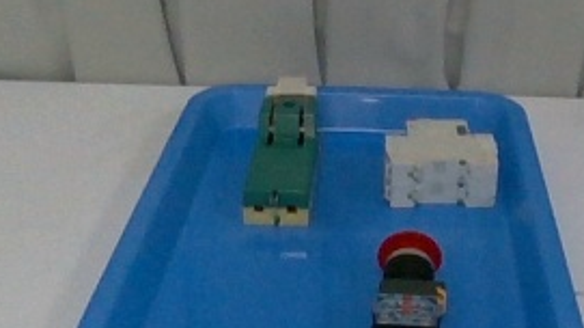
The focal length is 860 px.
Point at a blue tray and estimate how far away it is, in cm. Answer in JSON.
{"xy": [210, 298], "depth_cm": 51.6}
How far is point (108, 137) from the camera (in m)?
0.684
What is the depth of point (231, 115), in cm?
68.8
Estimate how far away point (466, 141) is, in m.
0.612
